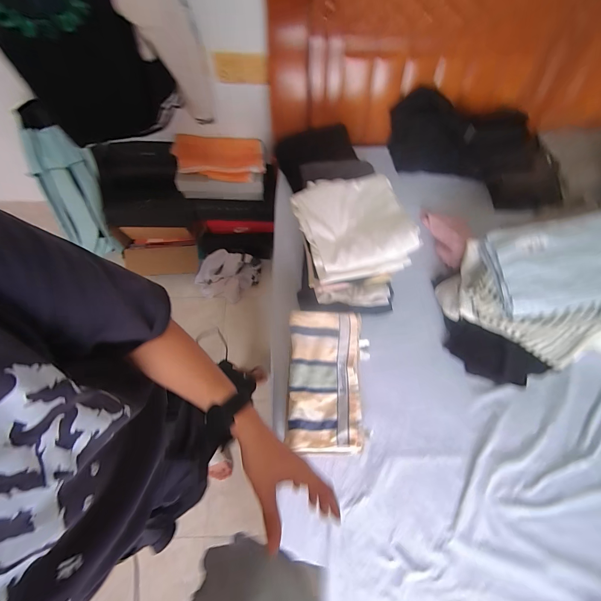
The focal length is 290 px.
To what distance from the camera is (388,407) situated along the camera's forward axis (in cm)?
73.7

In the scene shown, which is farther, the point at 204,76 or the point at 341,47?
the point at 204,76

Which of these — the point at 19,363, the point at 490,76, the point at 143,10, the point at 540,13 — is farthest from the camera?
the point at 490,76

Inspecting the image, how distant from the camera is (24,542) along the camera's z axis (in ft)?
0.59

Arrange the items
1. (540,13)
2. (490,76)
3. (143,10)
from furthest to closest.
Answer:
(490,76) > (540,13) > (143,10)

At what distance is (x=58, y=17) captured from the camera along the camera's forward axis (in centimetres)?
75.9

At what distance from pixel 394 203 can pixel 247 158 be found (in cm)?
72.8

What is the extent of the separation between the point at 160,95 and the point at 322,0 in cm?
51.8

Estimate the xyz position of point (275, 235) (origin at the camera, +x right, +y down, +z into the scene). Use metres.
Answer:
(-0.107, -0.282, 1.248)

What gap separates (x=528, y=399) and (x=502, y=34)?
1.01 m

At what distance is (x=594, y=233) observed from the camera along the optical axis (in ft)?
2.26

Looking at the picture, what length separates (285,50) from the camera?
83.1 cm

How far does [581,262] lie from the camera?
68.6 cm

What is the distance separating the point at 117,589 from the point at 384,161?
1871 mm

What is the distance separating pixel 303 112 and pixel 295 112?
0.092 feet

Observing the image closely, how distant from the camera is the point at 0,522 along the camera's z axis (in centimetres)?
16.2

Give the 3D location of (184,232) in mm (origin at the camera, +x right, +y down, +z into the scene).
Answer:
(-557, -326, 1389)

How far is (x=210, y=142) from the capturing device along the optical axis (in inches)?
45.44

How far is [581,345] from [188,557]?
55.84 inches

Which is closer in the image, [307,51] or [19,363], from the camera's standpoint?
[19,363]

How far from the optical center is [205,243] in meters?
1.47

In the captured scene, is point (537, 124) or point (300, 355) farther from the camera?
point (537, 124)

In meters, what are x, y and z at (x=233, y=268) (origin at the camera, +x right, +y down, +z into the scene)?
(-0.328, -0.156, 1.422)
